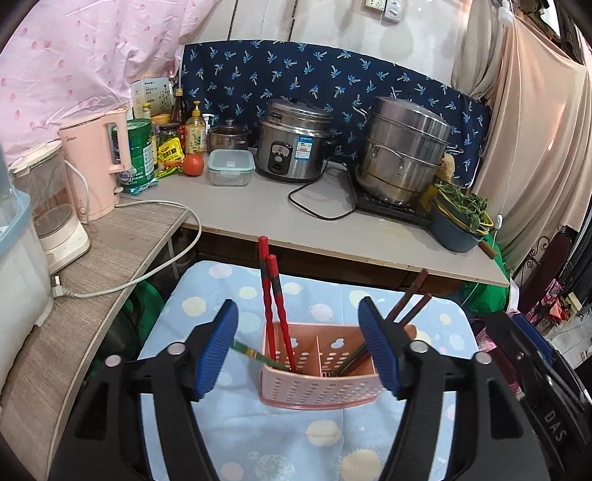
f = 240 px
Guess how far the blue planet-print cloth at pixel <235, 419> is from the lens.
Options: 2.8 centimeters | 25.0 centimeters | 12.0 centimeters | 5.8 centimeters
25.0 centimeters

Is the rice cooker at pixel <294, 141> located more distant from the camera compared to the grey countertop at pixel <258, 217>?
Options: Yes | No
Yes

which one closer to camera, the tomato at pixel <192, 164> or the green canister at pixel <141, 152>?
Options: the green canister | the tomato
the green canister

